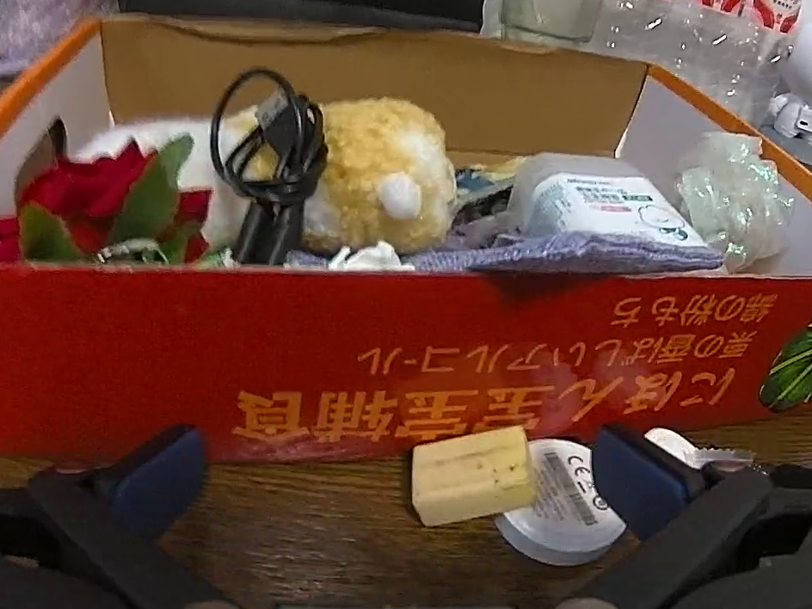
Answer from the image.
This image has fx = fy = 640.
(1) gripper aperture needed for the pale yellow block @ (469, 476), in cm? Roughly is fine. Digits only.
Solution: 3
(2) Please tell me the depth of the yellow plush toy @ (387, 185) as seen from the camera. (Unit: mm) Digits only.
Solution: 189
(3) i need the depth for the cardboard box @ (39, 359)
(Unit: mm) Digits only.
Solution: 141
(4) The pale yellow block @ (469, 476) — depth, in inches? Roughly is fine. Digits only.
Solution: 6
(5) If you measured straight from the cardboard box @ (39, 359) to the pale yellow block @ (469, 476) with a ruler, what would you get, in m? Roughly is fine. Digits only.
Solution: 0.11
